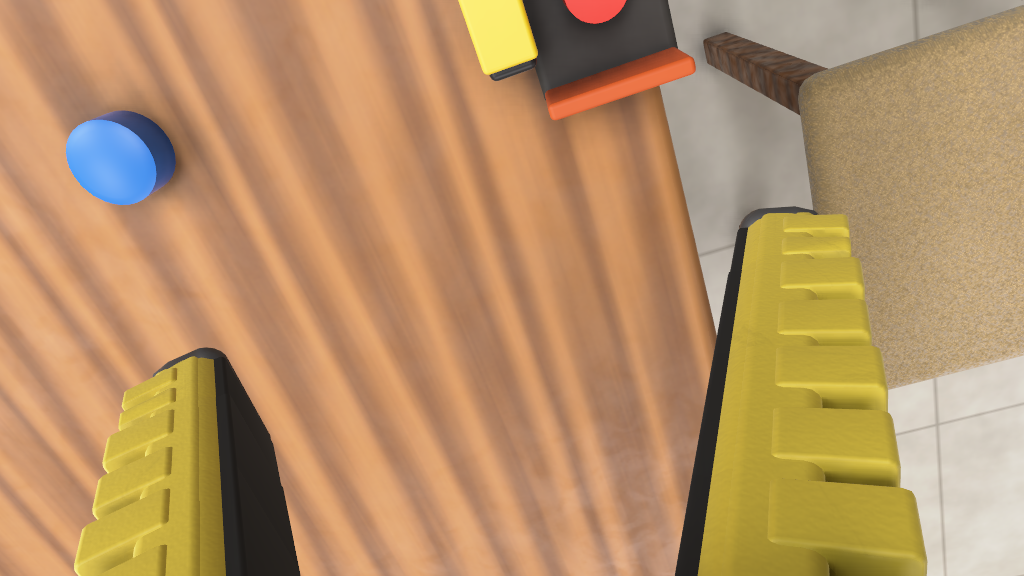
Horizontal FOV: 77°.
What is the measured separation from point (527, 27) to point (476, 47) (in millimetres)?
29

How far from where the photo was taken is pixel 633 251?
1.555ft

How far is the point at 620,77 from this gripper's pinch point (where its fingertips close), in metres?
0.269

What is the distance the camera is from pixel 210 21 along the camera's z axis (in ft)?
1.323

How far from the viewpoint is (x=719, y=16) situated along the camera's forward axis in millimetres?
1104

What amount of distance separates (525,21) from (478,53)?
30 mm

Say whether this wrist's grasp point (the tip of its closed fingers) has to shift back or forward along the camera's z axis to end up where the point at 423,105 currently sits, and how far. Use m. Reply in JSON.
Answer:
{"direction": "forward", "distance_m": 0.286}

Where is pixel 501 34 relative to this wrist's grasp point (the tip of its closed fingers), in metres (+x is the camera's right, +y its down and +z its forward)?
(-0.001, -0.147, 0.208)

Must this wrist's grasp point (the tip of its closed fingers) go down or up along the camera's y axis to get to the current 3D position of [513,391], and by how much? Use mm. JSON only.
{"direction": "down", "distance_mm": 74}

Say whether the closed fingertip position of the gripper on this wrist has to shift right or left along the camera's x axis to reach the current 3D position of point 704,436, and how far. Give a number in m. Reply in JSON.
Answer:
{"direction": "right", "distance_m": 0.029}

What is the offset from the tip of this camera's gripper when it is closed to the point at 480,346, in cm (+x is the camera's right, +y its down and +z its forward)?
(-2.0, 3.5, 37.1)

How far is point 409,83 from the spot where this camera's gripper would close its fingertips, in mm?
320

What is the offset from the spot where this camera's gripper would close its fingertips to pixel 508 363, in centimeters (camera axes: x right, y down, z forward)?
(0.2, 5.0, 37.9)

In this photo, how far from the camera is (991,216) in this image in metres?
0.737

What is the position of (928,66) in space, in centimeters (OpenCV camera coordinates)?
(42.5, -22.6, 66.3)

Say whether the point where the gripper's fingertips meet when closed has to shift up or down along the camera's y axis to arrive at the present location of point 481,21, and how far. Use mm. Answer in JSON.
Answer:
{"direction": "up", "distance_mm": 152}

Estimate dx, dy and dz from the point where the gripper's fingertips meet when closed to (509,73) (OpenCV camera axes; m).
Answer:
(0.004, -0.131, 0.225)

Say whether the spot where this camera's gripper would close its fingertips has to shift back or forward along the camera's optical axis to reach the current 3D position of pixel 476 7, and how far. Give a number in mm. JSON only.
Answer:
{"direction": "forward", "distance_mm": 202}

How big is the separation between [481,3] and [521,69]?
0.135 feet

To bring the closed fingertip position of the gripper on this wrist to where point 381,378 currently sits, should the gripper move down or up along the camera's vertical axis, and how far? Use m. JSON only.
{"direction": "down", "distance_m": 0.063}
